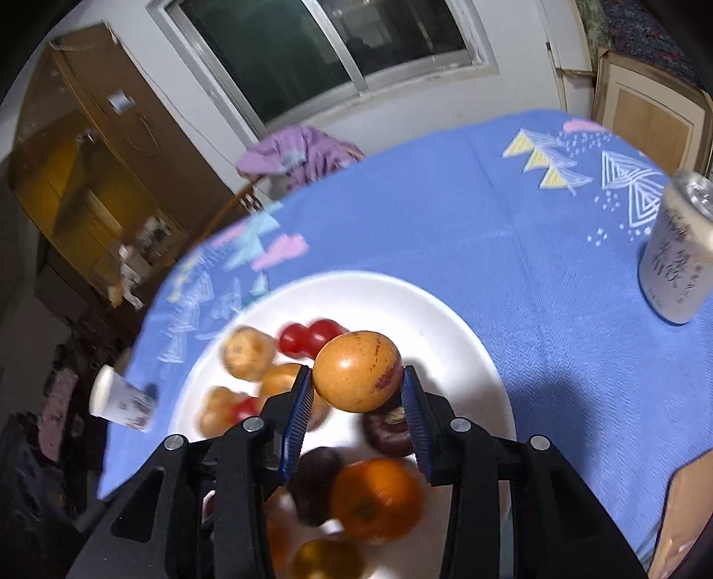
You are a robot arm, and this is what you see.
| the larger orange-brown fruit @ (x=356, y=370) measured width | 0.039 m |
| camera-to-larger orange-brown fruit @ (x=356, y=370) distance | 0.108 m |
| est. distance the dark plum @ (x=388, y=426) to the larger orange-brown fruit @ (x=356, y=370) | 0.046 m |
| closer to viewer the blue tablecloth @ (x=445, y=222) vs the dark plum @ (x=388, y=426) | the dark plum |
